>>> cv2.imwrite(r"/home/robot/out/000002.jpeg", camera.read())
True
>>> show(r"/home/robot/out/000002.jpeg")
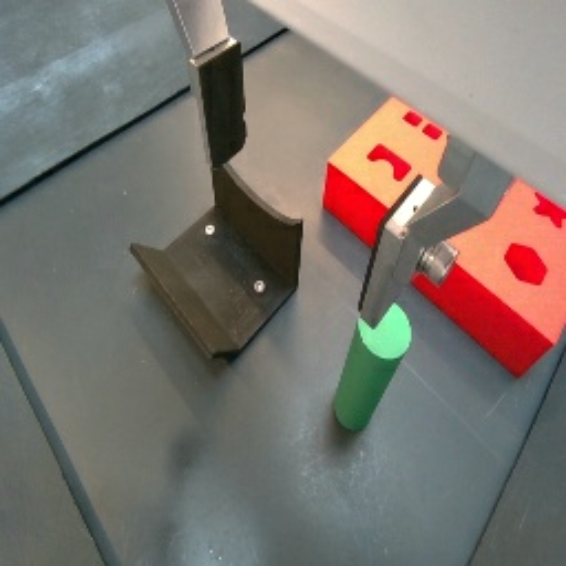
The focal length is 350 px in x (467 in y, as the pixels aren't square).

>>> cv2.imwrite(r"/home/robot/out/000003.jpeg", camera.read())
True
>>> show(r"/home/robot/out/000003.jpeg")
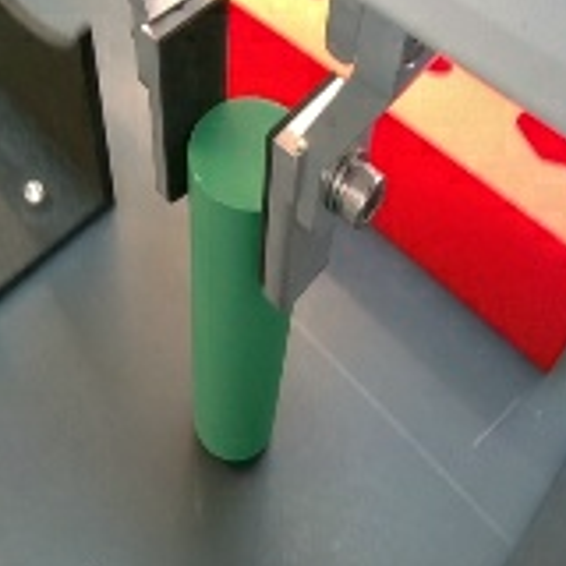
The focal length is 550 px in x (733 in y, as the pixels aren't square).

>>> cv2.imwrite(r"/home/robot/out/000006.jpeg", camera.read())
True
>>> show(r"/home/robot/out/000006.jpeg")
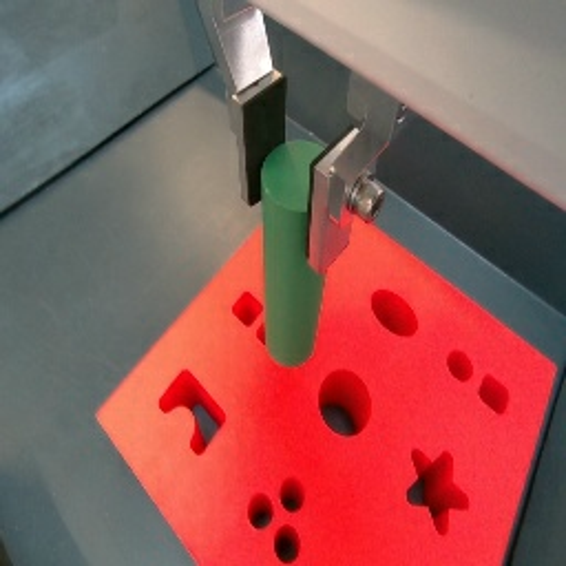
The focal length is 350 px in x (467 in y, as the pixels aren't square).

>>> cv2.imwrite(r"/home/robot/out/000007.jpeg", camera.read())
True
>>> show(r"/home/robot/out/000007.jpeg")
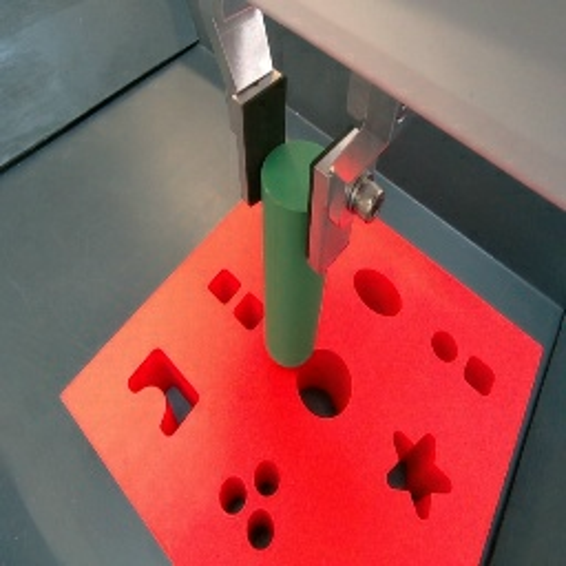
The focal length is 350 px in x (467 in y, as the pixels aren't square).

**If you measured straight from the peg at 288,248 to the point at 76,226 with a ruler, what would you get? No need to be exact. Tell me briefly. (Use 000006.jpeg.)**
I get 30 centimeters.

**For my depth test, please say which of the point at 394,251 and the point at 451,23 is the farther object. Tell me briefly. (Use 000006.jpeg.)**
The point at 394,251.

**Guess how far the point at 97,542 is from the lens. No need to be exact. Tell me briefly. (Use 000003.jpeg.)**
The point at 97,542 sits about 19 centimeters away.

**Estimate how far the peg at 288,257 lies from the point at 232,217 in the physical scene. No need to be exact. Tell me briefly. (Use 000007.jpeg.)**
It comes to 14 centimeters.

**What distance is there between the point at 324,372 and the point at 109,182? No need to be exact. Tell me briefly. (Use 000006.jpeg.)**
Roughly 30 centimeters in a straight line.

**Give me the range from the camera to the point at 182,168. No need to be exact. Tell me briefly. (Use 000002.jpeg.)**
Close to 42 centimeters.

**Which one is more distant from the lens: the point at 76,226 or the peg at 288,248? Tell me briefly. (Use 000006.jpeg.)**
The point at 76,226 is the farther one.

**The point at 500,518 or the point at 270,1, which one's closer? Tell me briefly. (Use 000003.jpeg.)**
It's the point at 500,518.

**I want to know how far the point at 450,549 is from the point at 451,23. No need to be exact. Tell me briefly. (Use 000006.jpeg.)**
I'd say 21 centimeters.

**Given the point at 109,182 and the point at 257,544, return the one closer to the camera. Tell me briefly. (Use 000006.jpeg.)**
The point at 257,544.

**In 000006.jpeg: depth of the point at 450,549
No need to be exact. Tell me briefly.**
20 centimeters or so.

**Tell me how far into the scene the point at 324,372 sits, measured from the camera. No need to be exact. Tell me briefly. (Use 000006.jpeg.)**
It's about 24 centimeters away.

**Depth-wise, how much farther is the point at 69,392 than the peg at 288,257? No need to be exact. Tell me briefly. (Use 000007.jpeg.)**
Approximately 6 centimeters.

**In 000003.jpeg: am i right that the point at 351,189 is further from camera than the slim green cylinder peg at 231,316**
No.

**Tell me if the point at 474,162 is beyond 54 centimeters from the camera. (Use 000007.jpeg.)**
No.

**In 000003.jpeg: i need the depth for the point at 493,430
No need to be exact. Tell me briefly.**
The point at 493,430 sits about 24 centimeters away.

